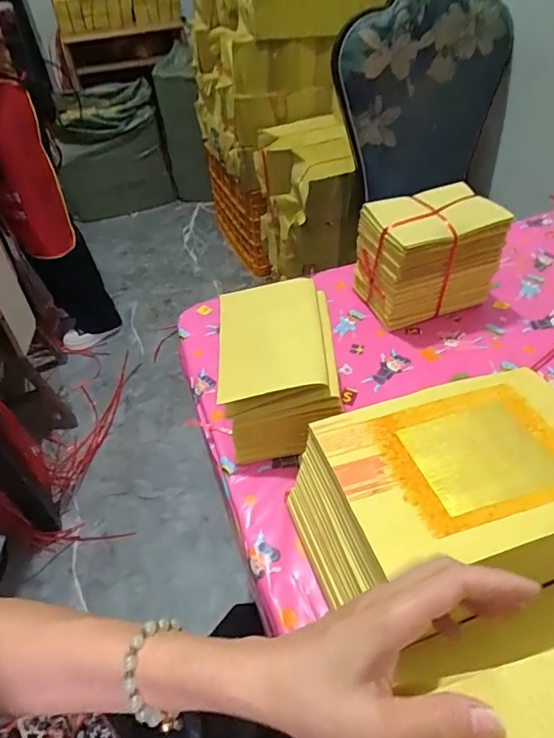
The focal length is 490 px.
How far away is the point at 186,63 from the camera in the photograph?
1.987 metres

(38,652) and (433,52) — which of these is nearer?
(38,652)

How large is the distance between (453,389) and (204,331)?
37.8cm

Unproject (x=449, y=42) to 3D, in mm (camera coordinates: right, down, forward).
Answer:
(388, -736, 1101)

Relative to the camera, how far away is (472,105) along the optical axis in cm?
123.9

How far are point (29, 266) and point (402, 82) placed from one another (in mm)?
1455

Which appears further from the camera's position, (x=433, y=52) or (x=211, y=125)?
(x=211, y=125)

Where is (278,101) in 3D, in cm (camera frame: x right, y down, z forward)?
(0.6, -87.5, 159.9)

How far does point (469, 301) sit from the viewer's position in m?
0.692

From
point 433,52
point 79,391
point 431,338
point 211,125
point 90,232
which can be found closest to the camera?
point 431,338

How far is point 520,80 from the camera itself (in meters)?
1.511

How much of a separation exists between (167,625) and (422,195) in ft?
1.992

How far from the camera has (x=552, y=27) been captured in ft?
4.578

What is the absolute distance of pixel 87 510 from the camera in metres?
1.375

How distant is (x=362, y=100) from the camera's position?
116.6 cm

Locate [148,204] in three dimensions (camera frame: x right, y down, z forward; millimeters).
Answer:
(-661, -849, 2520)

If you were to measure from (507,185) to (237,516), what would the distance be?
1805 mm

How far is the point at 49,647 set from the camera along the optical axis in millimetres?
291

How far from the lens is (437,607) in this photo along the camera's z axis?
0.251 m

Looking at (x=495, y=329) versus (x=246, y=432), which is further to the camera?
(x=495, y=329)

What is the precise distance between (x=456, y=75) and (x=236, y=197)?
100.0 cm

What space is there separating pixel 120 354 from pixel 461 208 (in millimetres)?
1455

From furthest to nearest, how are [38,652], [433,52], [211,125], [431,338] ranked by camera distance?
[211,125] → [433,52] → [431,338] → [38,652]
